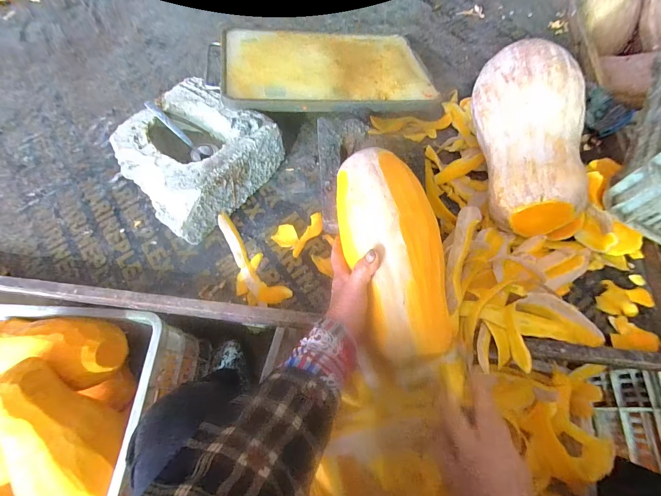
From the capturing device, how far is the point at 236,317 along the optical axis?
501 millimetres

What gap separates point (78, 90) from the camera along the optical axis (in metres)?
0.827

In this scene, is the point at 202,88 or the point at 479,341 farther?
the point at 202,88

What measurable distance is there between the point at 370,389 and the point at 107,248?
0.550 metres

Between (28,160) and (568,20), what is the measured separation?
1.384 m

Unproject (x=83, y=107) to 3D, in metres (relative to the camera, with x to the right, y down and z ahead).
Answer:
(-0.618, -0.351, 0.791)

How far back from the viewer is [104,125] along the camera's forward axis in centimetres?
76.2

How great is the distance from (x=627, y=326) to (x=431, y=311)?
35.0 centimetres

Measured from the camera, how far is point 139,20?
3.160 feet

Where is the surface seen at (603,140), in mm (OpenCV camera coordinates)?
(566, -222, 655)

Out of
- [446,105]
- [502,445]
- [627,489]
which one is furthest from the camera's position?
[446,105]

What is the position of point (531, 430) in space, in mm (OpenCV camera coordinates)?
(303, 275, 476)

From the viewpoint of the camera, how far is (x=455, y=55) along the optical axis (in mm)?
819

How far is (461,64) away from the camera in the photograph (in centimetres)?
80.1

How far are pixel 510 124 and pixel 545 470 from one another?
529 millimetres

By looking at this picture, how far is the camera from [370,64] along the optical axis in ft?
2.348

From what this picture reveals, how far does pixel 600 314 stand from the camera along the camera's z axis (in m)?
0.509

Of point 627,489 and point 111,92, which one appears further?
point 111,92

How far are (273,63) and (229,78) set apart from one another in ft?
0.375

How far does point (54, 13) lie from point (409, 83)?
47.58 inches

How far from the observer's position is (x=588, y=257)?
1.750ft

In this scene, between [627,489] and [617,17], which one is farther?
[617,17]

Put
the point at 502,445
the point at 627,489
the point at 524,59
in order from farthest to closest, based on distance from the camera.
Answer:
the point at 524,59
the point at 627,489
the point at 502,445
